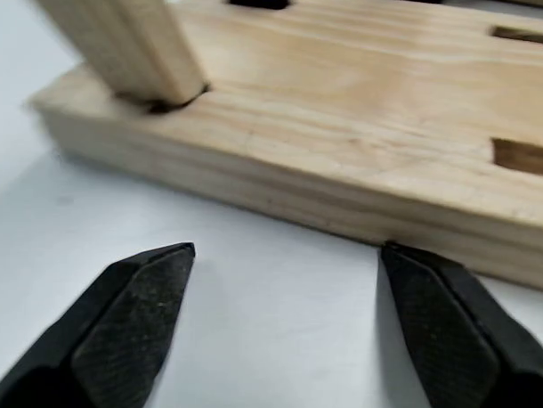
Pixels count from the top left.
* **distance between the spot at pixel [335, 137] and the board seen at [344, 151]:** 0.8 cm
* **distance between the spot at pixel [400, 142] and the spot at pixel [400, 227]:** 2.8 cm
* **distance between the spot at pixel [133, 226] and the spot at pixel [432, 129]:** 11.8 cm
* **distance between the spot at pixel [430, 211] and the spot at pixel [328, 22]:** 12.7 cm
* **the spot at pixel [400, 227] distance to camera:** 8.7 cm
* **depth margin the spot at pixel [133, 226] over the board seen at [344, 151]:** 2.2 cm
